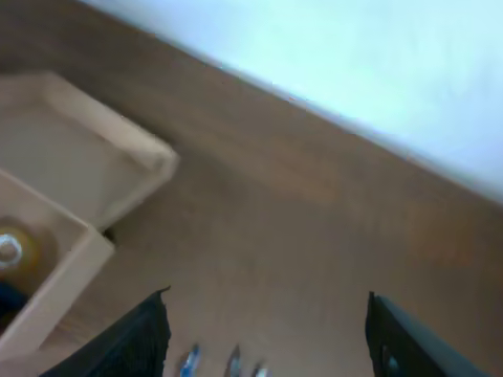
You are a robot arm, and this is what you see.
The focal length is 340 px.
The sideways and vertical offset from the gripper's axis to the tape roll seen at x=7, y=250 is 0.300 metres to the left and 0.154 metres down.
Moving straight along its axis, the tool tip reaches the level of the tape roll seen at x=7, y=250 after 0.246 metres.
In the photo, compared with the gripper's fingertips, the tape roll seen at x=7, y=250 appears higher.
